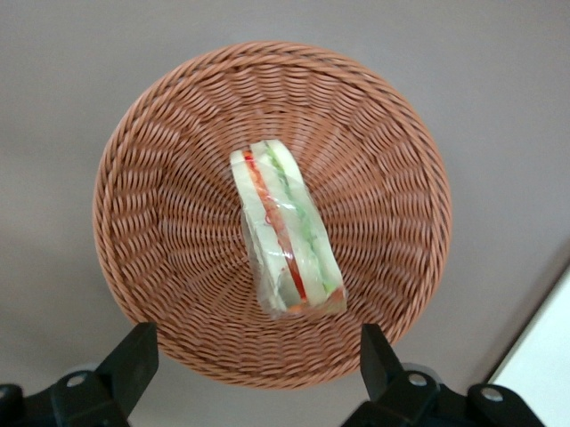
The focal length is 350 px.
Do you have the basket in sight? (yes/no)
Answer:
Yes.
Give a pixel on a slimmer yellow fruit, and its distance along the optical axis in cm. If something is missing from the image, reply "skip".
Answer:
skip
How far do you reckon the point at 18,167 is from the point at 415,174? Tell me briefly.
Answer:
Roughly 36.9cm in a straight line.
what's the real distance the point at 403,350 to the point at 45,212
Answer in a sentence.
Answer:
They're about 39.1cm apart.
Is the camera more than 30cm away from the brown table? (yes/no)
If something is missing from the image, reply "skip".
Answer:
skip
